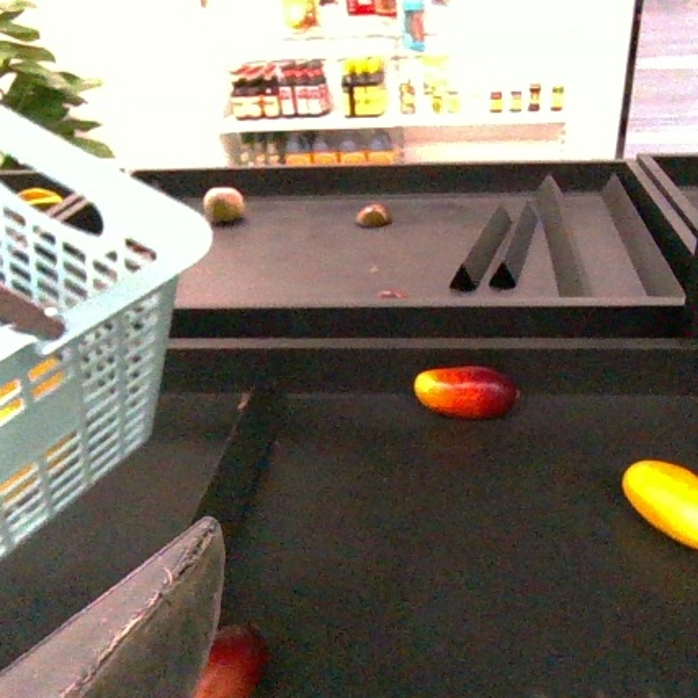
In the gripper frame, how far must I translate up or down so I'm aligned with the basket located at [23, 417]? 12.1 cm down
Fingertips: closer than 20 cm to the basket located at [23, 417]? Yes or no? no
